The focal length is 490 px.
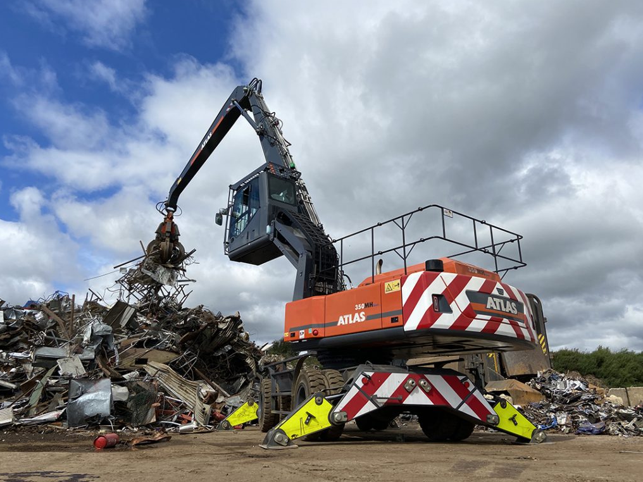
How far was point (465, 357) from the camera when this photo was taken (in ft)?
36.0

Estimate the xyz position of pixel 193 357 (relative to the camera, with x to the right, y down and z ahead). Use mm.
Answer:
(-3302, 3025, 12692)

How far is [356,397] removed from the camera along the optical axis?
6362 millimetres

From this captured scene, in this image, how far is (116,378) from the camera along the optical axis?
33.8ft

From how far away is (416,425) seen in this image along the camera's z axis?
38.1 ft

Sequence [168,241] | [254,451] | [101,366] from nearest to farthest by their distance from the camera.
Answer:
1. [254,451]
2. [101,366]
3. [168,241]

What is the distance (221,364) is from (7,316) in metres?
6.31

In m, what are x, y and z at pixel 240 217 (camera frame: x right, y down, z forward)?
(-1.85, -0.53, 11.21)

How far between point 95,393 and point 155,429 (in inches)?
50.0

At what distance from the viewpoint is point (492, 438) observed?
27.4 feet

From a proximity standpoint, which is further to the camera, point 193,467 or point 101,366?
point 101,366

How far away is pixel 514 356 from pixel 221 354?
7.68 metres

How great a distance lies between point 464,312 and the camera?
6.45 meters

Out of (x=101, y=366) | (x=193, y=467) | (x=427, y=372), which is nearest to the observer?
(x=193, y=467)

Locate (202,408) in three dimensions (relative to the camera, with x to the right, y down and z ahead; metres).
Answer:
(-2.46, 3.46, 10.09)

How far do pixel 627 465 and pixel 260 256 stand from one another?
25.8 ft

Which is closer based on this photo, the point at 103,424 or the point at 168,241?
the point at 103,424

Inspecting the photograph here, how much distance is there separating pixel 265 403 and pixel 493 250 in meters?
5.07

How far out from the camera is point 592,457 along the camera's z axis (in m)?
5.44

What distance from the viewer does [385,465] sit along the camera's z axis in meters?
4.60

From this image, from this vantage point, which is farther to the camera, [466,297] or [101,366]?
[101,366]

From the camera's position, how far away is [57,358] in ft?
33.7

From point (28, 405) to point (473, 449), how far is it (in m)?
8.02
